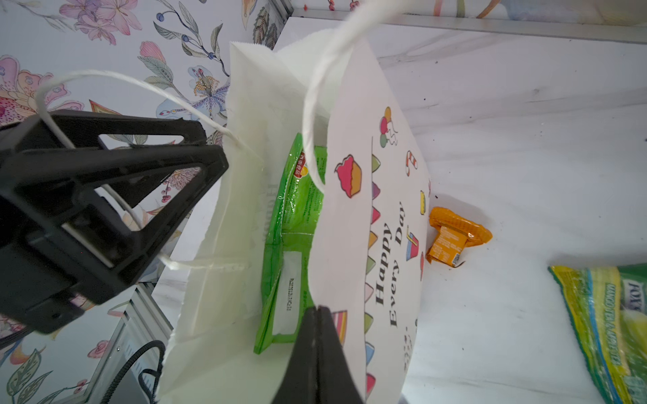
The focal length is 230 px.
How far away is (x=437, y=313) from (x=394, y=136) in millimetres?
246

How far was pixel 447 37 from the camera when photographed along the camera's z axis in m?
0.368

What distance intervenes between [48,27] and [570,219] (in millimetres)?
712

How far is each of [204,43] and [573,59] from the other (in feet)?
1.980

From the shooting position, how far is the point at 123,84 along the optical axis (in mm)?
396

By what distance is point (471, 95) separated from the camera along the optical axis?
0.334m

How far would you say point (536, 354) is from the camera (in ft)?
0.822

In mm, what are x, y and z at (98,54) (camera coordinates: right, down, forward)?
(-347, -207, 359)

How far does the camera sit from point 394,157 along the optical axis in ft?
0.558

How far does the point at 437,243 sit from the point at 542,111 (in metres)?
0.210

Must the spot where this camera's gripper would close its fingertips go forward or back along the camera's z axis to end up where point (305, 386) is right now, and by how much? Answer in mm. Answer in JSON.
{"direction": "back", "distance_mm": 37}

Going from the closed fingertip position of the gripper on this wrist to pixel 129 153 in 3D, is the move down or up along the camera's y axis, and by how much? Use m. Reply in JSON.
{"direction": "up", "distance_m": 0.068}

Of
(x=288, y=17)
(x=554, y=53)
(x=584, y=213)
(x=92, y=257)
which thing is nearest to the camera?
(x=92, y=257)

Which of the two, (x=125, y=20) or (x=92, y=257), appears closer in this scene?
(x=92, y=257)

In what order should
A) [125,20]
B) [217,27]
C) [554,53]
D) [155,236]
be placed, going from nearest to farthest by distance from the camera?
[155,236], [554,53], [125,20], [217,27]

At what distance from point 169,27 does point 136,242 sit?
0.471 metres

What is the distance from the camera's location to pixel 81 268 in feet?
0.297

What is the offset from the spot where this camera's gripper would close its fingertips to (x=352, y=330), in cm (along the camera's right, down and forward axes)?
(1.8, 1.4, 1.8)

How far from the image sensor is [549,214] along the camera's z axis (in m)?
0.270

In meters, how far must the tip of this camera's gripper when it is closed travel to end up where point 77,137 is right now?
0.162

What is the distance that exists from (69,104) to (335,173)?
484mm

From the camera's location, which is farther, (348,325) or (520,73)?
(520,73)

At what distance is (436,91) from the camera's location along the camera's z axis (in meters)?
0.357

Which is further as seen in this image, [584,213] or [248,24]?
[248,24]

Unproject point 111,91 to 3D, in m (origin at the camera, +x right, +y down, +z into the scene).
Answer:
(-0.351, -0.162, 0.387)

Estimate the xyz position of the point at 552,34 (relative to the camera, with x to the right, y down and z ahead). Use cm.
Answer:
(33.1, -20.6, 31.5)

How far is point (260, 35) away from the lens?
55.3 cm
